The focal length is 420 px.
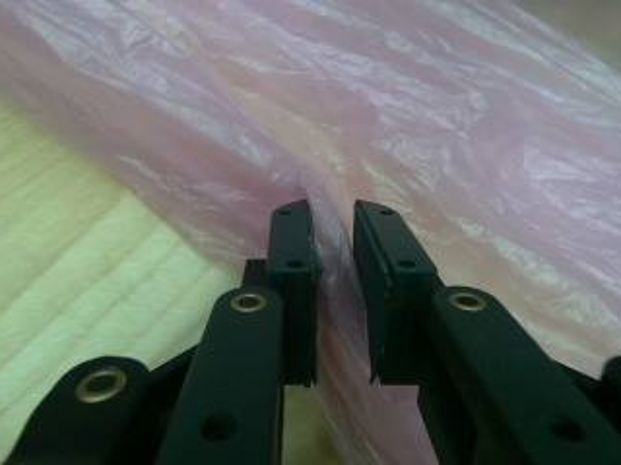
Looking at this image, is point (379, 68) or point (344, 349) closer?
point (344, 349)

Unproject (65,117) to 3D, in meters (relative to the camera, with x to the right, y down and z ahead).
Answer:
(-0.071, -0.033, 0.119)

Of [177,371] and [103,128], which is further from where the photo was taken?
[103,128]

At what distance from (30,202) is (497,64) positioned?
155 mm

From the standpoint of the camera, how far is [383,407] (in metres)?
0.09

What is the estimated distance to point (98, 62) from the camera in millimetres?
121

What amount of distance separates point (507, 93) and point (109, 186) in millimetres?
123

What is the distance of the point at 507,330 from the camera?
66mm

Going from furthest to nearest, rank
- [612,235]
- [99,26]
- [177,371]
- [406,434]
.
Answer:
[99,26] > [612,235] > [406,434] > [177,371]

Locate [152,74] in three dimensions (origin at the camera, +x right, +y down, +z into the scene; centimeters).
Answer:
(-4.7, -4.7, 12.4)

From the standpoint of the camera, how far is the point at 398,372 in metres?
0.08

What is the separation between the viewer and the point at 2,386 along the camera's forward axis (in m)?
0.10

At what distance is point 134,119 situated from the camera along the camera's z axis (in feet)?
0.39

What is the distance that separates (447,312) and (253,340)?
0.105ft

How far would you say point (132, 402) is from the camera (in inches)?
2.14

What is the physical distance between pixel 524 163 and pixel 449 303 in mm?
71

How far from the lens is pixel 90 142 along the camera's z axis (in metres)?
0.12

